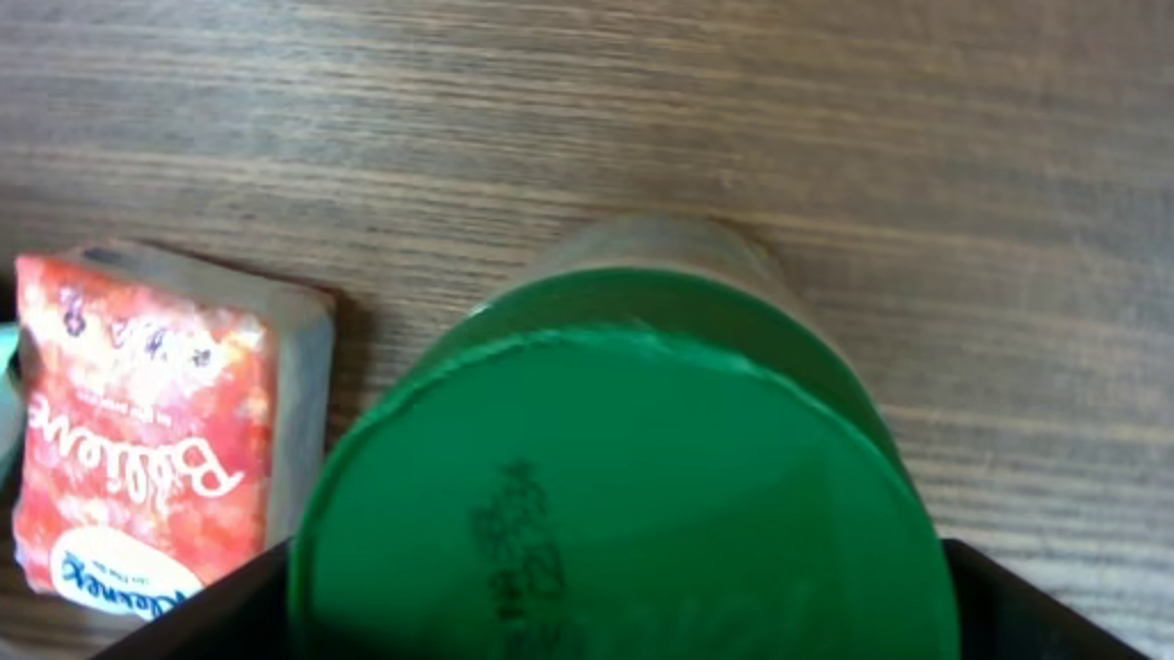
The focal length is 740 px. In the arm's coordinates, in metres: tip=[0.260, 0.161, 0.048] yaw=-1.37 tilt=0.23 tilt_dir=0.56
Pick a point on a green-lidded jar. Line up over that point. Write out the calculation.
Green-lidded jar: pixel (615, 535)
Spot straight below the gripper: (624, 573)
Offset right in the image ≈ 0.001 m
Offset up in the image ≈ 0.019 m
Image right, in the arm's axes = (cos(yaw), sin(yaw)) = (cos(-1.37), sin(-1.37)) = (0.199, -0.980)
Image up, in the arm's axes = (-sin(yaw), cos(yaw)) = (0.980, 0.199)
Move = offset right × image right + offset up × image up = 0.001 × (0.199, -0.980) + 0.019 × (0.980, 0.199) = (0.019, 0.003) m
Goal = tip + move = (0.260, 0.161) + (0.019, 0.003) = (0.279, 0.164) m
Length of the move = √(0.019² + 0.003²) = 0.019 m
Lined up before moving (within 0.02 m)? 0.019 < 0.02, so yes
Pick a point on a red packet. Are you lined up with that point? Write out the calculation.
Red packet: pixel (179, 348)
Spot straight below the gripper: (624, 573)
Offset right in the image ≈ -0.083 m
Offset up in the image ≈ 0.019 m
Image right, in the arm's axes = (cos(yaw), sin(yaw)) = (cos(-1.37), sin(-1.37)) = (0.199, -0.980)
Image up, in the arm's axes = (-sin(yaw), cos(yaw)) = (0.980, 0.199)
Move = offset right × image right + offset up × image up = -0.083 × (0.199, -0.980) + 0.019 × (0.980, 0.199) = (0.002, 0.085) m
Goal = tip + move = (0.260, 0.161) + (0.002, 0.085) = (0.262, 0.246) m
Length of the move = √(0.002² + 0.085²) = 0.085 m
Lined up (within 0.02 m)? 0.085 ≥ 0.02, so no
